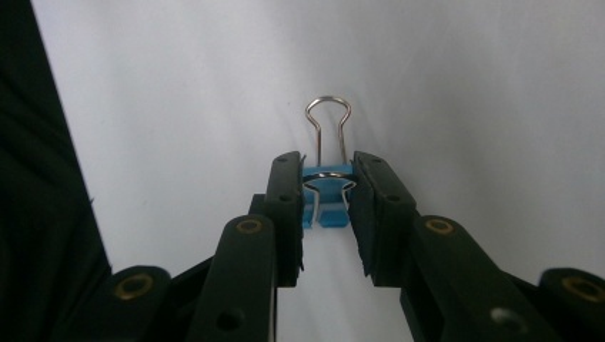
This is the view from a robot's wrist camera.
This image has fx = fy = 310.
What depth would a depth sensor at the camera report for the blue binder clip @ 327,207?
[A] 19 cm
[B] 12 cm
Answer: [B] 12 cm
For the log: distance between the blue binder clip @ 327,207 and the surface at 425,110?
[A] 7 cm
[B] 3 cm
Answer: [A] 7 cm
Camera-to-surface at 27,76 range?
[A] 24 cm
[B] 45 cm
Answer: [A] 24 cm
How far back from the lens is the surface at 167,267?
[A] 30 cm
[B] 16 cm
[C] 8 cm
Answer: [B] 16 cm
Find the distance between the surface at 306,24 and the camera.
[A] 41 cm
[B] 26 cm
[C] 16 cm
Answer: [C] 16 cm
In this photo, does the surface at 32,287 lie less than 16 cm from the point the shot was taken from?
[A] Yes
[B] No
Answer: [B] No
